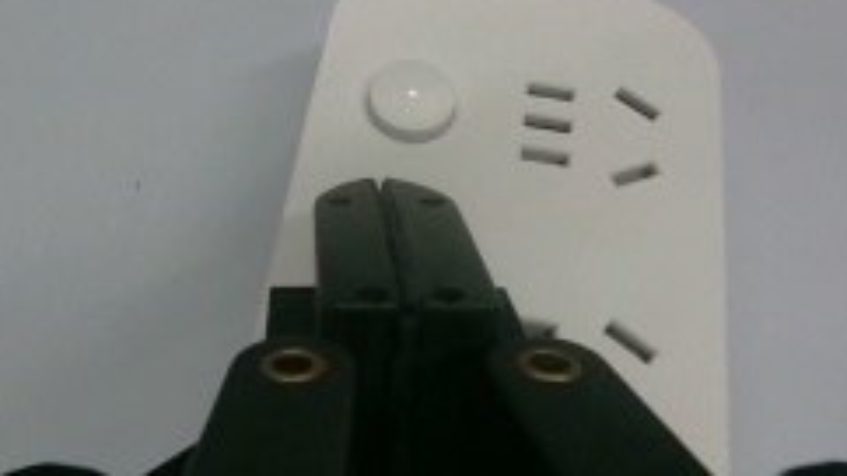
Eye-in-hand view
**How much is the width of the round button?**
1.5 centimeters.

